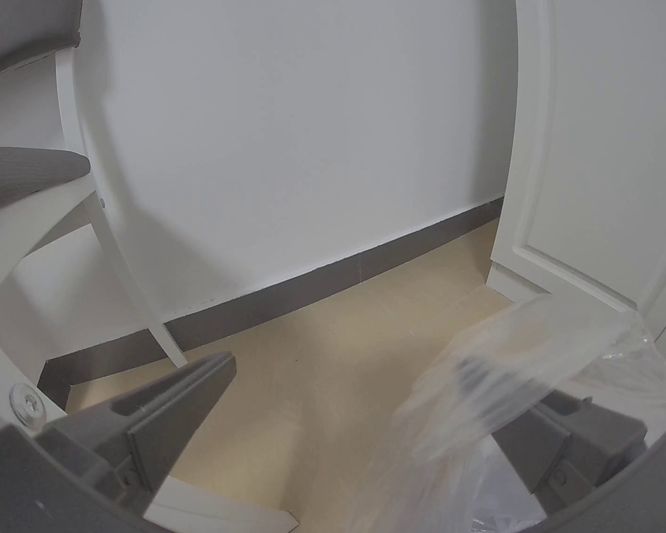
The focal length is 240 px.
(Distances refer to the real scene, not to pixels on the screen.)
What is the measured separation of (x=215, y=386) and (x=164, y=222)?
0.39m

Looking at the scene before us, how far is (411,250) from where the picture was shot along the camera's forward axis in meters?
0.68

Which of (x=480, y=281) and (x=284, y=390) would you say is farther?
(x=480, y=281)

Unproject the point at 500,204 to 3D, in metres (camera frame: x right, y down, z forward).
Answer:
(0.674, -0.238, 0.831)

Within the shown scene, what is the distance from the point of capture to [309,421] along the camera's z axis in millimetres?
369

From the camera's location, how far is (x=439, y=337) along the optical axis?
47.5 cm

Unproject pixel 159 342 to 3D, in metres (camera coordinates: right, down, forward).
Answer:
(-0.336, 0.154, 0.410)

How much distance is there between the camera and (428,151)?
1.790 feet

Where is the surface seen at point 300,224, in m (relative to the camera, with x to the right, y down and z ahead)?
(-0.067, -0.084, 0.488)

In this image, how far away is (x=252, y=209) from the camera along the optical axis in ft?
1.41

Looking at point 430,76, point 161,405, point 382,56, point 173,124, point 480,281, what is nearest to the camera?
point 161,405

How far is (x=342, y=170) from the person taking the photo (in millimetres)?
469

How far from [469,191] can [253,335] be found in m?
0.76

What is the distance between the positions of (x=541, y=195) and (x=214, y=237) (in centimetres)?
62.0

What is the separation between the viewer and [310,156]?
1.393 ft

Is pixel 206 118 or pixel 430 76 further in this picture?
pixel 430 76

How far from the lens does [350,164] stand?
47.0 cm

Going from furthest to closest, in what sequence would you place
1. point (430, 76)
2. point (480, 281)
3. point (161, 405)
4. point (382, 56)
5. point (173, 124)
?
point (480, 281) > point (430, 76) > point (382, 56) > point (173, 124) > point (161, 405)

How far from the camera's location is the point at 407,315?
0.54 metres

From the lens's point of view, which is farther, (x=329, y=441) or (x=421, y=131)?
(x=421, y=131)

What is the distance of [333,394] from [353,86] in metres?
0.57

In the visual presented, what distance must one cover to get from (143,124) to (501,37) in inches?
38.09

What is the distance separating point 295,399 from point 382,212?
1.454ft
